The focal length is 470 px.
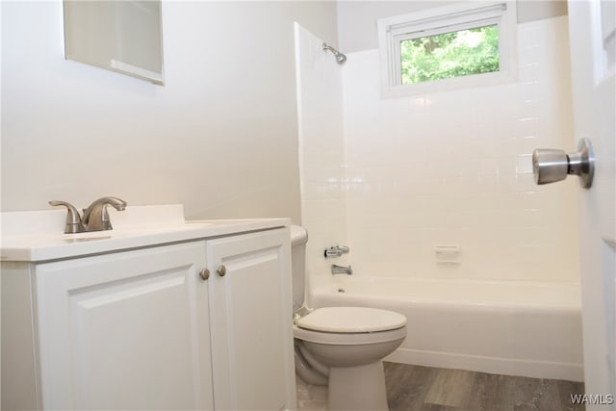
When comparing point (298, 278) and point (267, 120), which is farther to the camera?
point (267, 120)

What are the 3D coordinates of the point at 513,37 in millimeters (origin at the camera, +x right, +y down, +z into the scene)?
(1330, -1090, 3039)

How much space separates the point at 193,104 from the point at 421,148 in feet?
6.03

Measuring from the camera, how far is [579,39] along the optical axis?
61 centimetres

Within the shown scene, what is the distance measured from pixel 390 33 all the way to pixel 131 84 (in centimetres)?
233

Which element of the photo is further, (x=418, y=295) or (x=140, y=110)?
(x=418, y=295)

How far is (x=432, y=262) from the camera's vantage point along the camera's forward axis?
10.7 ft

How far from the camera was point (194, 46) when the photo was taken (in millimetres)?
1962

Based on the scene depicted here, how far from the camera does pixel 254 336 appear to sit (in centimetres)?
132

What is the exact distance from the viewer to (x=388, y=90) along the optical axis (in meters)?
3.39

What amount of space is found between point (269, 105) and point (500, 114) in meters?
1.56

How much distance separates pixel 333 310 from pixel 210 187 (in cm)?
80

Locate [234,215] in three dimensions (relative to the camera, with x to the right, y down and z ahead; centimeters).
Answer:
(-34, 4, 217)

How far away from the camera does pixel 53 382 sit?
776 millimetres

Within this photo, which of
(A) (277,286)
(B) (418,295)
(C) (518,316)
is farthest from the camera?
(B) (418,295)

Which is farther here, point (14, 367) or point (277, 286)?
point (277, 286)

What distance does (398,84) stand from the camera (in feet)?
11.2

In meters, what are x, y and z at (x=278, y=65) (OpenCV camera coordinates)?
(-0.17, -0.79, 2.64)

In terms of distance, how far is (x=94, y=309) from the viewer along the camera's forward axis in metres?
0.86

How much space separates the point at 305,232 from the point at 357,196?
55.2 inches

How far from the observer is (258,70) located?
8.01ft

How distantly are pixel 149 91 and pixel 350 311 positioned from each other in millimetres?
1259

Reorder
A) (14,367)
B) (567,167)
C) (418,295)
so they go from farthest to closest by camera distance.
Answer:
1. (418,295)
2. (14,367)
3. (567,167)
